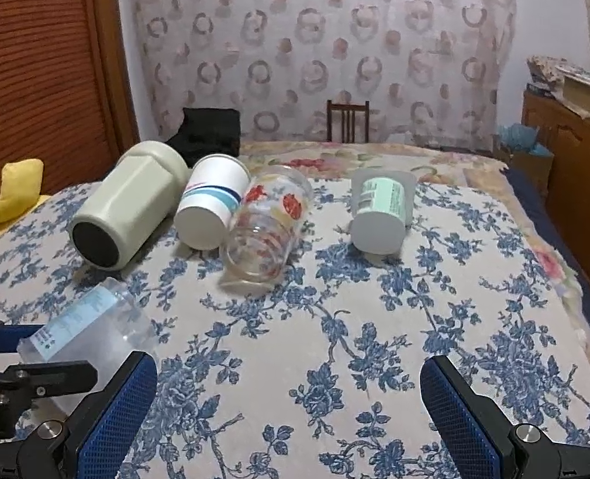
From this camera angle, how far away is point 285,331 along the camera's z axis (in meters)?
0.24

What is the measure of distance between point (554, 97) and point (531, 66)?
1.085 feet

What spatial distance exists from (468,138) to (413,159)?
0.92 metres

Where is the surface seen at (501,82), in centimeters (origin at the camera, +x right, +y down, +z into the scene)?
(122.2, -94.5, 173.7)

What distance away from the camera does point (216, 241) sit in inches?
12.95

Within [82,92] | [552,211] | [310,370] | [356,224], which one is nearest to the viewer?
[310,370]

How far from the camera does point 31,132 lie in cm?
86.8

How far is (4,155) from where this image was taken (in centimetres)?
77.1

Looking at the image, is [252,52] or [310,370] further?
[252,52]

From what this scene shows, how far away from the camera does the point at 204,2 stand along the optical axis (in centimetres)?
177.3

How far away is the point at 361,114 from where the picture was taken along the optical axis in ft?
6.57

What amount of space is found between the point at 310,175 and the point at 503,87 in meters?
1.49

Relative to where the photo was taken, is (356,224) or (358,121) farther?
(358,121)

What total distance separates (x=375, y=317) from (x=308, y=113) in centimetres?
199.0

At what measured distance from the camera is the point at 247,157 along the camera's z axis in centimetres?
139.6

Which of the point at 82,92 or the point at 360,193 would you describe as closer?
the point at 360,193

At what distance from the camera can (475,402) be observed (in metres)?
0.08

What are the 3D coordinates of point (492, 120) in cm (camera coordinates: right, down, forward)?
(116.0, -71.3, 181.6)

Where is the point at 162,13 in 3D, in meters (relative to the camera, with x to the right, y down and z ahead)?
(-0.818, -1.432, 1.822)

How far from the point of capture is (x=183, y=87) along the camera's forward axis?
6.828ft

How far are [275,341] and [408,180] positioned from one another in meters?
0.20

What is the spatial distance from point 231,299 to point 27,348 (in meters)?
0.15

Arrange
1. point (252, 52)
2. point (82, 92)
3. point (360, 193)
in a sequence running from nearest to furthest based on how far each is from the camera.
point (360, 193)
point (82, 92)
point (252, 52)
